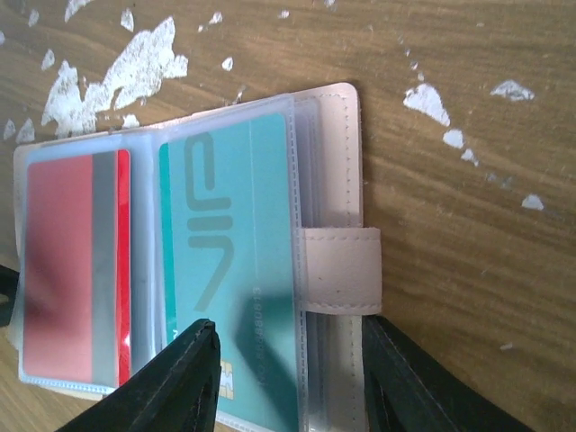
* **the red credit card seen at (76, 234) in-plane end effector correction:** left: 8cm; up: 1cm
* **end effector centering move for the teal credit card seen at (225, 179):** left: 2cm; up: 4cm
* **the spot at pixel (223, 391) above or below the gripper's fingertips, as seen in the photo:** below
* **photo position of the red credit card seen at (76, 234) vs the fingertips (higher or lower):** higher
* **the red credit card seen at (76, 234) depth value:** 13cm
